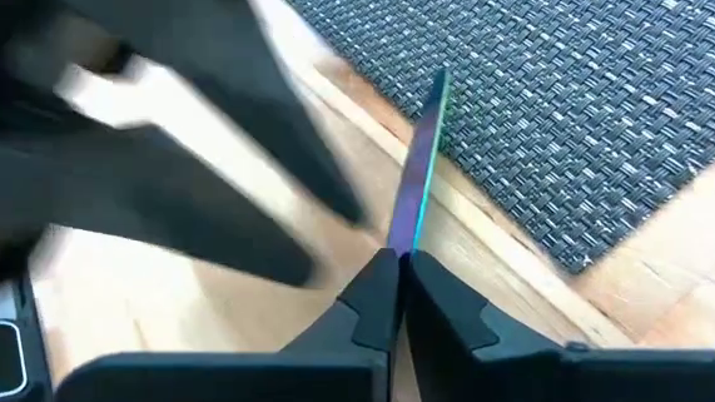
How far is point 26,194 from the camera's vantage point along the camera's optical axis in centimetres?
8.7

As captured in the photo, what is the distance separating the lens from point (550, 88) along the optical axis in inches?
4.26

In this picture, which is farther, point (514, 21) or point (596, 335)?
point (514, 21)

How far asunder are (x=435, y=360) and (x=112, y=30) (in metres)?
0.085

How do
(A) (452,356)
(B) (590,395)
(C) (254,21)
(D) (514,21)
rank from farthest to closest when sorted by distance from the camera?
(D) (514,21) > (C) (254,21) > (A) (452,356) > (B) (590,395)

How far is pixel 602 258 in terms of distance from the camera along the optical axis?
0.091 m

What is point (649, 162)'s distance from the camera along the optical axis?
0.091m

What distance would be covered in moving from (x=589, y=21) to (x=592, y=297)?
73 millimetres

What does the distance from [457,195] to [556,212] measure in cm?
2.7

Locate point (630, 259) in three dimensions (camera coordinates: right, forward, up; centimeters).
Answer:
(6.2, 8.8, -1.3)

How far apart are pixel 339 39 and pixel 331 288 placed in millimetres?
96

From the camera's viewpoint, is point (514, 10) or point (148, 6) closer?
point (148, 6)

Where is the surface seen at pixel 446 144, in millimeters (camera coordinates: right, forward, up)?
(27, 122, 17)

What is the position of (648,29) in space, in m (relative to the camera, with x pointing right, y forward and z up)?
(0.072, 0.098, 0.043)

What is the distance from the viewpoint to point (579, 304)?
9.2cm

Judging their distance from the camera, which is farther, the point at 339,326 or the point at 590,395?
the point at 339,326

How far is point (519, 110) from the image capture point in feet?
0.366

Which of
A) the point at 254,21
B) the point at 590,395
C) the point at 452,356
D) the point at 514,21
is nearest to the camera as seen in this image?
the point at 590,395

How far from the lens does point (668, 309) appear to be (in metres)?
0.082

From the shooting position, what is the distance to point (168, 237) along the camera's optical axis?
0.095 meters

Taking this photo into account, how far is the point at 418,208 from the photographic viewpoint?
0.364 ft

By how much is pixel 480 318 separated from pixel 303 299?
8.2 centimetres

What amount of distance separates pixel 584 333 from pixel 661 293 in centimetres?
1.8
